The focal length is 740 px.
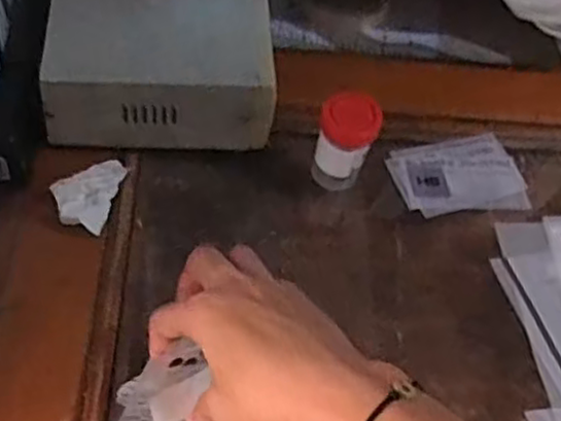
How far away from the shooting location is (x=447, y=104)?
66.8 cm

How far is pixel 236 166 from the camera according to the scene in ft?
1.99

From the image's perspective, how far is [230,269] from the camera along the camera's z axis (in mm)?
438

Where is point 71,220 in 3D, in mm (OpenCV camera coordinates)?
(-149, 7, 515)

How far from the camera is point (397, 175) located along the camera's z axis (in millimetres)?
609

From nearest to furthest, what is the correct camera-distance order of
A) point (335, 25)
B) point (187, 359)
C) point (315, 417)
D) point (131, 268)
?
point (315, 417)
point (187, 359)
point (131, 268)
point (335, 25)

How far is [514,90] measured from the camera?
684 millimetres

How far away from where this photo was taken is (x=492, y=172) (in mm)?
623

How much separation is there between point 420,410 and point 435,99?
15.10 inches

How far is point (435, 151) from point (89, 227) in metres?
0.29

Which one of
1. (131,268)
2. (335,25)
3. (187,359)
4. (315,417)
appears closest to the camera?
(315,417)

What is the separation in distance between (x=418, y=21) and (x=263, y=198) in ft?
0.89

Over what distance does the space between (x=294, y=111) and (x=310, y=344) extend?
30.4cm

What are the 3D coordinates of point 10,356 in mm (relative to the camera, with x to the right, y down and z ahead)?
(-176, 96, 462)

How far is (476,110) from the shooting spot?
67.3 centimetres

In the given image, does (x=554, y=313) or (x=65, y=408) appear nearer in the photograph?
(x=65, y=408)

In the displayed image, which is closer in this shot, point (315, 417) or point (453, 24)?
point (315, 417)

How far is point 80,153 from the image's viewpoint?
0.56 metres

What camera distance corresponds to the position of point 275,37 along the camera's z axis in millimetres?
714

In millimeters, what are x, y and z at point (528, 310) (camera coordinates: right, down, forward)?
(173, 71, 548)

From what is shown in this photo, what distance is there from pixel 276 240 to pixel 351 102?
122 mm

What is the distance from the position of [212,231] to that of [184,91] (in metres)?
0.11

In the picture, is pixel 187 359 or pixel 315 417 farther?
pixel 187 359
